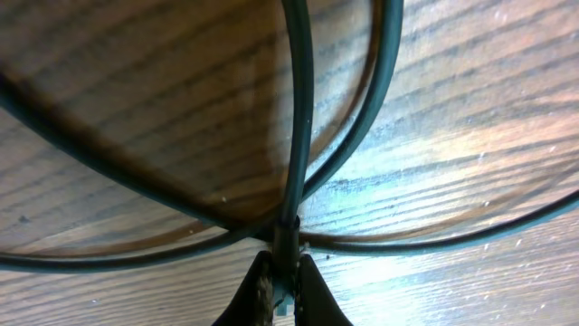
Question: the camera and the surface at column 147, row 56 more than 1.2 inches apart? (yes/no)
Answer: yes

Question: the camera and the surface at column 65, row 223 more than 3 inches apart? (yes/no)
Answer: yes

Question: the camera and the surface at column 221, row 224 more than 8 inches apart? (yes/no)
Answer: no

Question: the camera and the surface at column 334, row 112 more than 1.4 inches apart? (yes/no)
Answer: yes

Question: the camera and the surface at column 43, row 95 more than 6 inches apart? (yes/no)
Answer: no

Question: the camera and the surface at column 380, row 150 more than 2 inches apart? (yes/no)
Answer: yes

